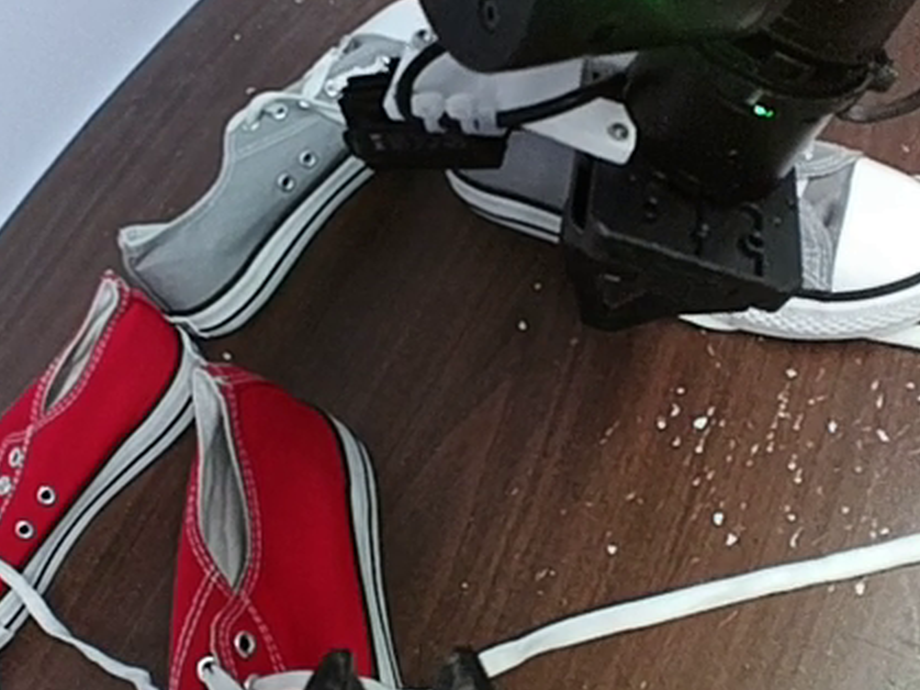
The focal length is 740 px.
Were the red sneaker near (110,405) dragged directly toward the gripper, would it drift left or right in this view?
[A] left
[B] right

[B]

Turning the photo upside down by spinning it 180 degrees, on which side would the red sneaker appear, left or right?
[A] left
[B] right

[B]

Sorting by position in the frame with the highest in the image listed first, which of the grey shoe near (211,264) or the red sneaker comes first?
[A] the grey shoe
[B] the red sneaker

[A]

To move the grey shoe off the picture by the shortest route, should it be slid right or left?
[A] right
[B] left

[B]

If you read the image row by row starting at the top edge, which of the grey shoe or the red sneaker comes up first?
[A] the red sneaker
[B] the grey shoe

[B]

If someone crossed the grey shoe over to the gripper's opposite side, would it move right or left as seen by the camera?
[A] right
[B] left

[A]

